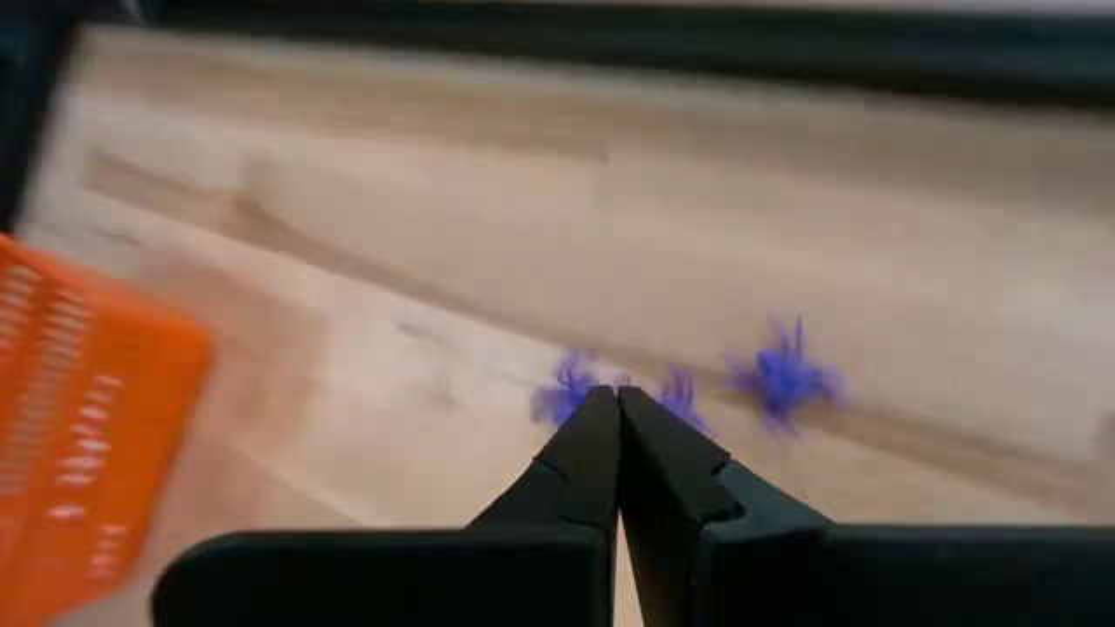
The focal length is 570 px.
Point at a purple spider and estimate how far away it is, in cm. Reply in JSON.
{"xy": [784, 380], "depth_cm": 16.2}
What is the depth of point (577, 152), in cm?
20.1
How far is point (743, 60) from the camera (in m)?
0.171
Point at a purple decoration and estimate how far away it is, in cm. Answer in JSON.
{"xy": [570, 385], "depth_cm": 18.9}
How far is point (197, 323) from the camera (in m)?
0.259
